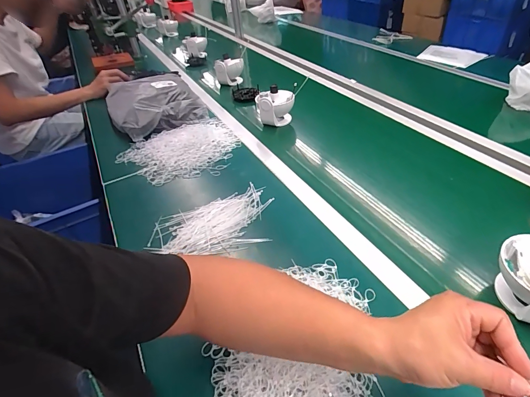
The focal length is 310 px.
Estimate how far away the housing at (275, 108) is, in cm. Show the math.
Opposite edges: (274, 84), (274, 126)
Actual size ≈ 13.1 cm
Size in the image = 126 − 84 = 42 px
Depth = focal length × actual size / size in the image = 310 × 13.1 / 42 = 96.7 cm
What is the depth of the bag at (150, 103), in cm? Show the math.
Opposite edges: (111, 120), (195, 93)
Actual size ≈ 28.4 cm
Size in the image = √((195 − 111)² + (120 − 93)²) = 88 px
Depth = focal length × actual size / size in the image = 310 × 28.4 / 88 = 100.0 cm
